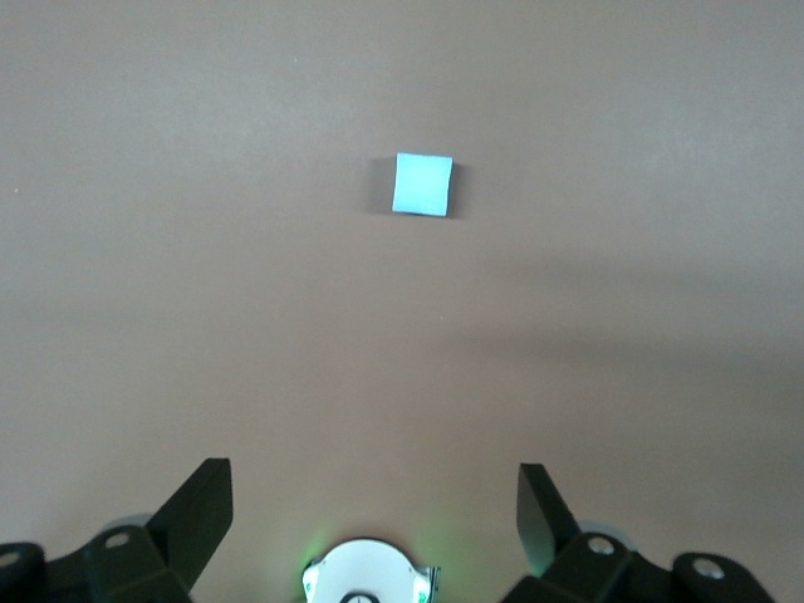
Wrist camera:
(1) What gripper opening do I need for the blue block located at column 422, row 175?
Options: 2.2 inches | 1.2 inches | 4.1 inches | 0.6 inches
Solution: 2.2 inches
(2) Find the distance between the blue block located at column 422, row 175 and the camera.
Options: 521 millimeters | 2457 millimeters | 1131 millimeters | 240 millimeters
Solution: 521 millimeters
